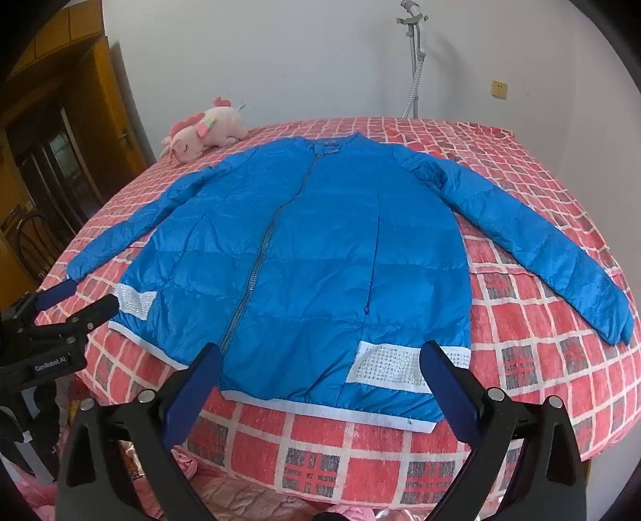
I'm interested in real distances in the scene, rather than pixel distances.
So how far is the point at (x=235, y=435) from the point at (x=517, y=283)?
33.5 cm
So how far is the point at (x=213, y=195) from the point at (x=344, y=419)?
40.6 cm
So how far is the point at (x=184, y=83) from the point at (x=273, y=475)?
180.4 cm
